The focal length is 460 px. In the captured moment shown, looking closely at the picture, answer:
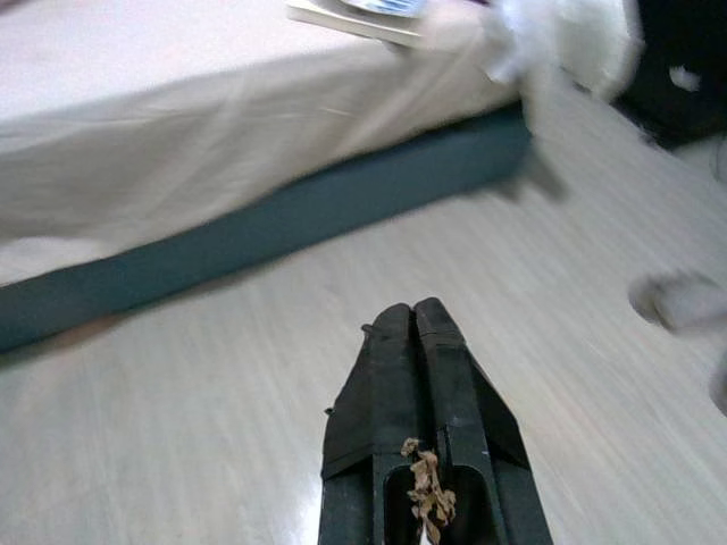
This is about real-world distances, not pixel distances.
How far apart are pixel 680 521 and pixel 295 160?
32.53 inches

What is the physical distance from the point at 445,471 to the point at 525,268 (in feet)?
3.279

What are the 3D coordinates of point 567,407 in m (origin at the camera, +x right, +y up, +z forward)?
(0.363, -0.243, 0.820)

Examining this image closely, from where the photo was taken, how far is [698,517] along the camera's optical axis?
0.721 meters

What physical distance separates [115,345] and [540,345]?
0.799 m

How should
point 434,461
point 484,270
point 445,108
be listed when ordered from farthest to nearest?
1. point 484,270
2. point 445,108
3. point 434,461

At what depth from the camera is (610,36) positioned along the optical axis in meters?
0.781

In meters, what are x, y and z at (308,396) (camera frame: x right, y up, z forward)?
(-0.092, -0.224, 0.818)

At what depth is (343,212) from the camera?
0.978 meters

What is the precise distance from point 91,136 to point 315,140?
32.3 centimetres

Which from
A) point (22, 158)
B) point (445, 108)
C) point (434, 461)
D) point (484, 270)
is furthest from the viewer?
point (484, 270)

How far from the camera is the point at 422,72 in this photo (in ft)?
2.538

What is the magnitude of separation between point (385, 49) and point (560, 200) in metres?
0.635

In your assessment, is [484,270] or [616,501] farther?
[484,270]

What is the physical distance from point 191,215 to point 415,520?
0.764 metres

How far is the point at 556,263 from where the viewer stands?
101.2 centimetres

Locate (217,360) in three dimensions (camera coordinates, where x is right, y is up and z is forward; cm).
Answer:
(-26.1, -16.8, 85.4)

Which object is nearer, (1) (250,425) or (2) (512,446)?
(2) (512,446)

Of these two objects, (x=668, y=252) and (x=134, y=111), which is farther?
(x=668, y=252)

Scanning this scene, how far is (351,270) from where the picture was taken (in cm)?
98.6

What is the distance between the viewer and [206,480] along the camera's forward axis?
73.2cm

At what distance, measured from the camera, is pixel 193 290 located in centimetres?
94.8

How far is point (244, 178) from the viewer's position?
758 millimetres
